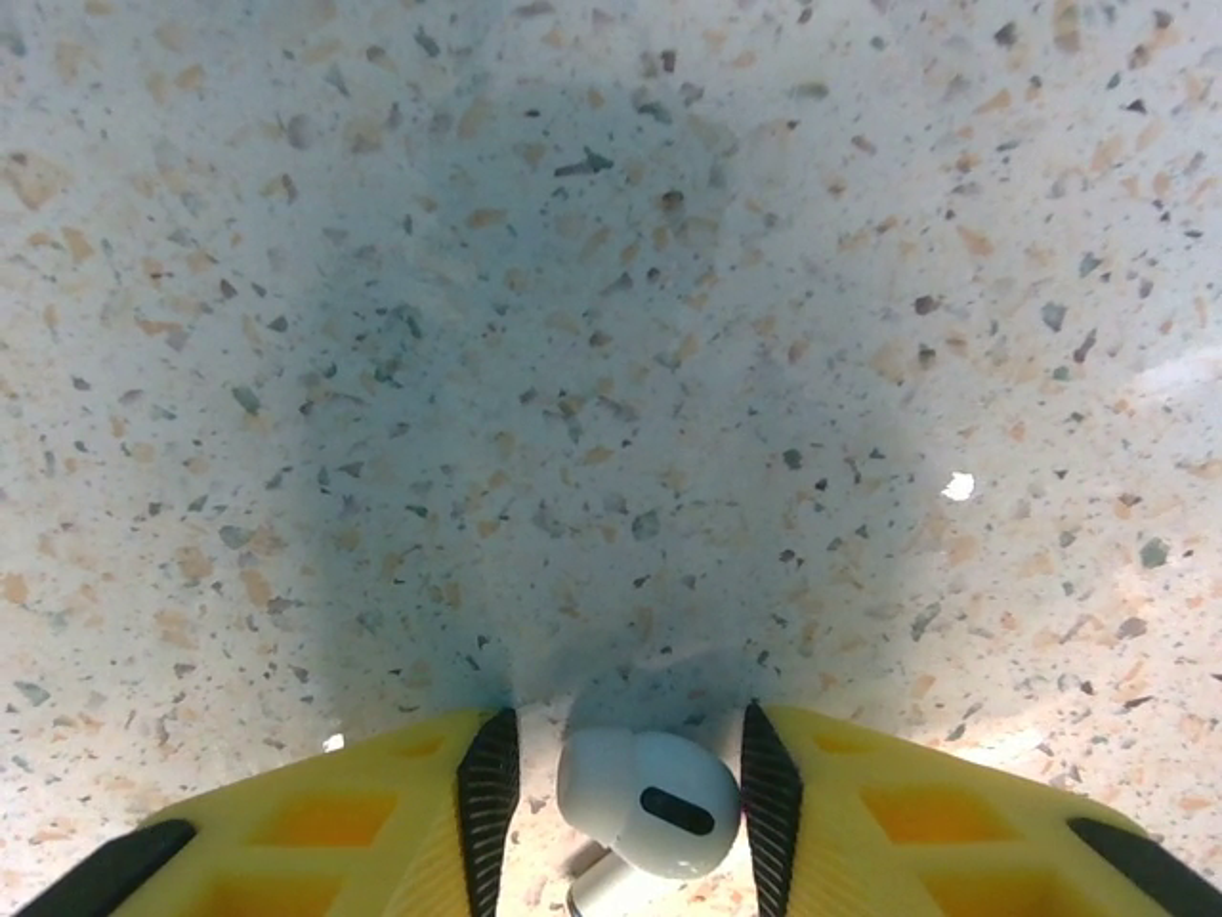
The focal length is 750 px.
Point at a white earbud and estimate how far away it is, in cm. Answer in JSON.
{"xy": [650, 799], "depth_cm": 8.4}
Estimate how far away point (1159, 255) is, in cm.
7.8
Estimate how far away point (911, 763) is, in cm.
7.2
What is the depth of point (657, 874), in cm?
8.6
